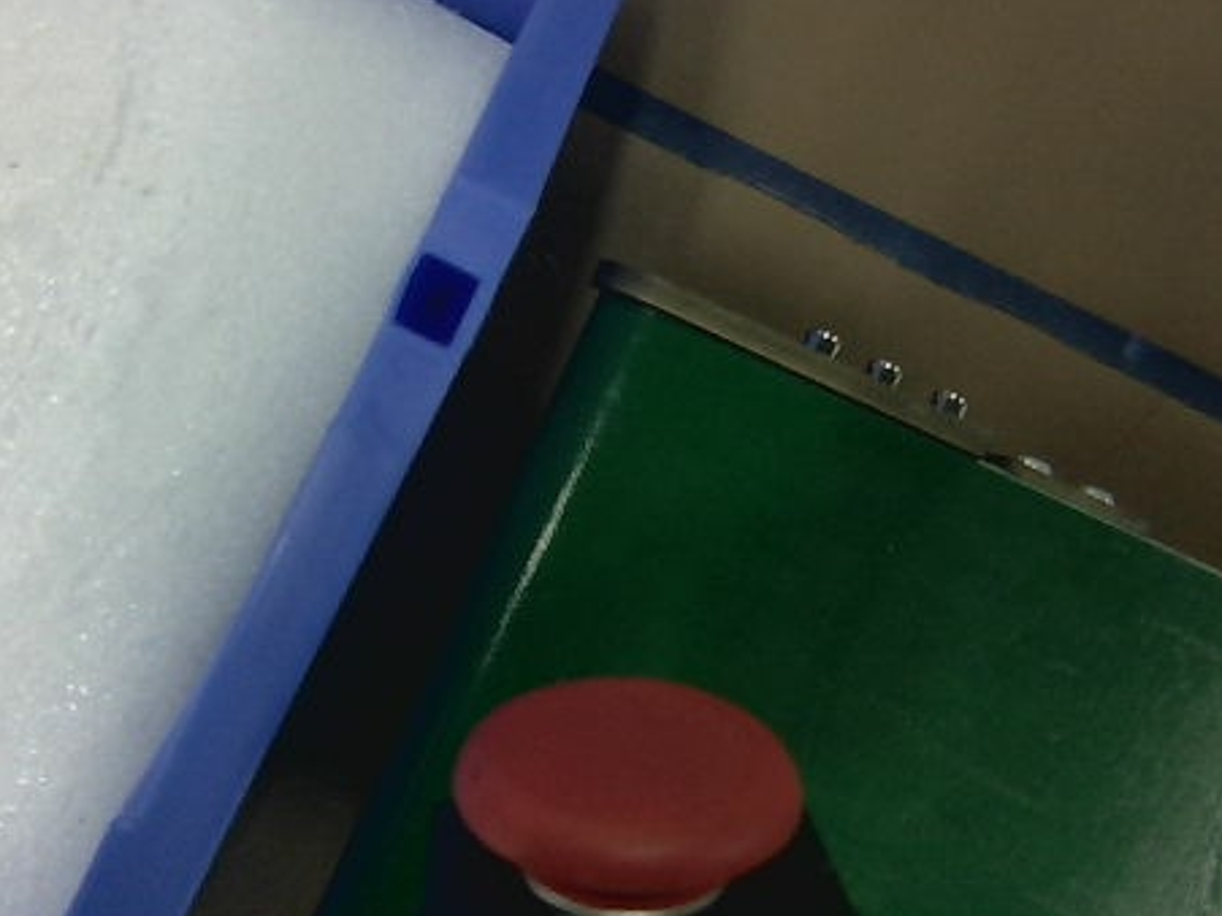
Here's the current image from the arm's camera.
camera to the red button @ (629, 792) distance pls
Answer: approximately 14.5 cm
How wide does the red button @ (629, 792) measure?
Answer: approximately 4.1 cm
